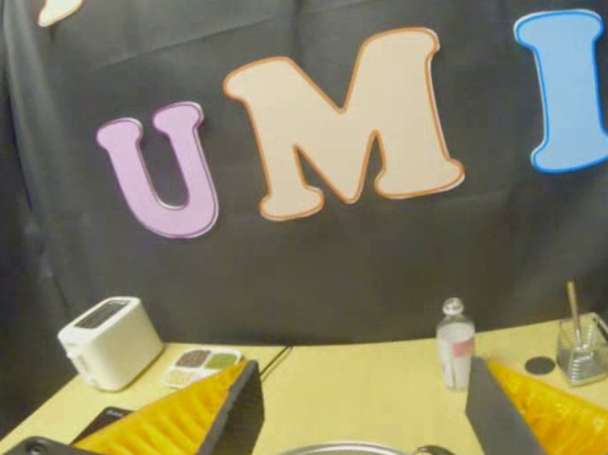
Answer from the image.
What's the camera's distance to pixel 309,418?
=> It's 0.670 metres away.
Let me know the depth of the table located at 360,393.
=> It's 0.711 metres away.
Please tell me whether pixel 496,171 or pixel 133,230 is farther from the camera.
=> Pixel 133,230 is further.
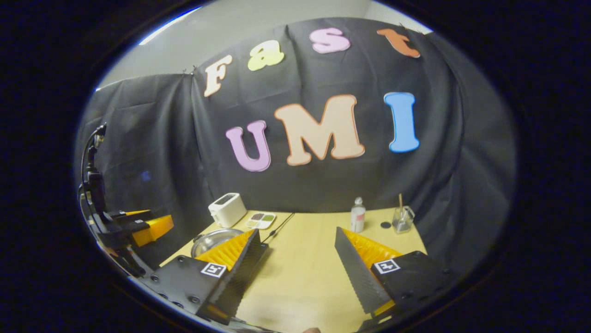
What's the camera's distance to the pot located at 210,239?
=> It's 0.515 metres away.
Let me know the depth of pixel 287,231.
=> It's 0.636 metres away.
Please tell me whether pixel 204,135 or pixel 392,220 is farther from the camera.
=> Pixel 204,135 is further.
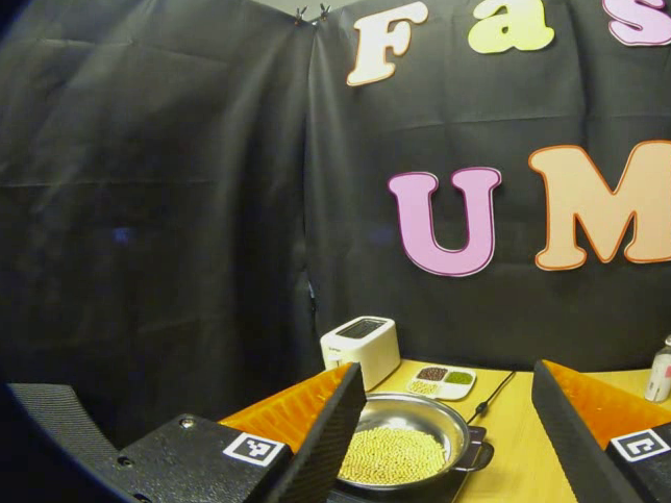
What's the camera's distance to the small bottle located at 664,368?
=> It's 0.347 metres away.
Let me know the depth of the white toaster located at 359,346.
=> It's 0.721 metres away.
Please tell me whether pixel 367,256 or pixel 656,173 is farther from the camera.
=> Pixel 367,256 is further.
